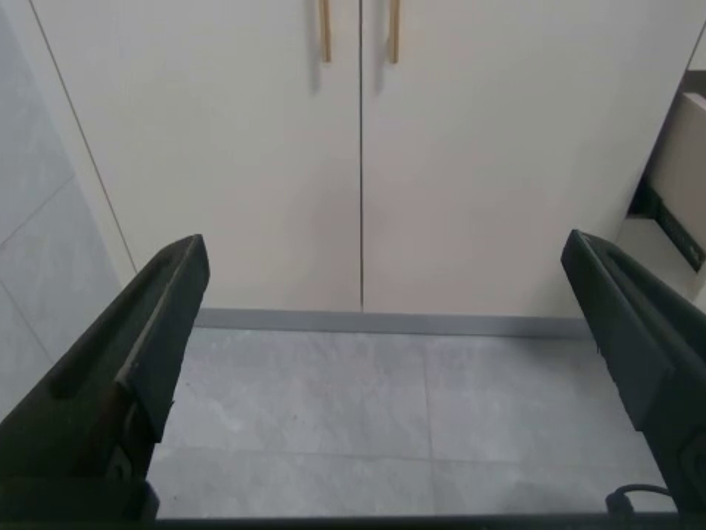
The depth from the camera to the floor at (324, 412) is 85.6 cm.
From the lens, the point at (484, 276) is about 83.5 cm away.
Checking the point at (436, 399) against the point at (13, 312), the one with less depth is the point at (13, 312).
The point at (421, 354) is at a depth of 96.5 cm.
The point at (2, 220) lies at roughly 56.1 cm from the camera.
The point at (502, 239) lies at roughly 77.9 cm from the camera.
